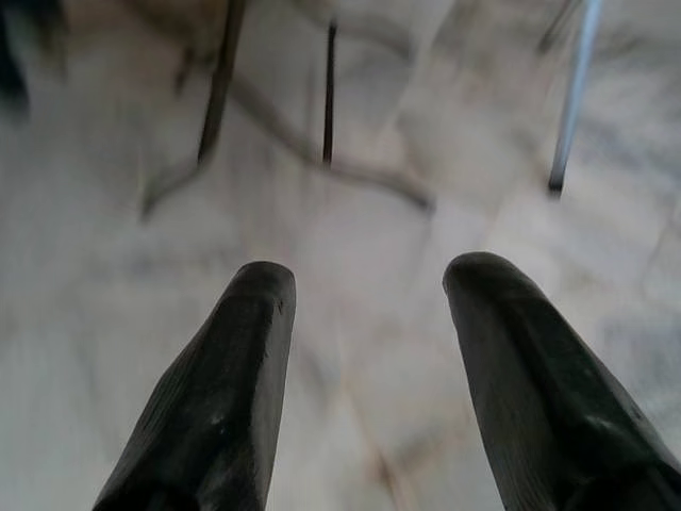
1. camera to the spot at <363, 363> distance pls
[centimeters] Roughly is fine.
about 72 centimeters
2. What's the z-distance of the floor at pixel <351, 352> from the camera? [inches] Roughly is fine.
about 29 inches
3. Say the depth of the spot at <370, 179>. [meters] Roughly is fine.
about 0.89 meters
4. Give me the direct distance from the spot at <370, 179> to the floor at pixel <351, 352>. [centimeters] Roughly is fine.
about 36 centimeters
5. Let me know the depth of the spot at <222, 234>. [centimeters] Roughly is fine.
about 87 centimeters
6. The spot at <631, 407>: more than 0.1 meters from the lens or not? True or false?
false
